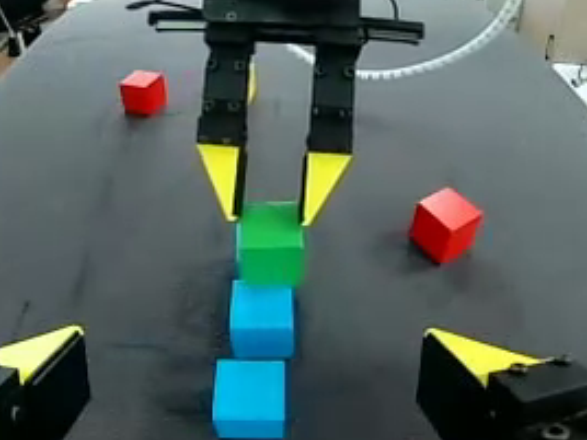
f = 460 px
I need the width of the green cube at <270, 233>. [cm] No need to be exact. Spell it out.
three centimetres

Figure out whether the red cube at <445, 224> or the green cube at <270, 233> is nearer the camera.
the green cube

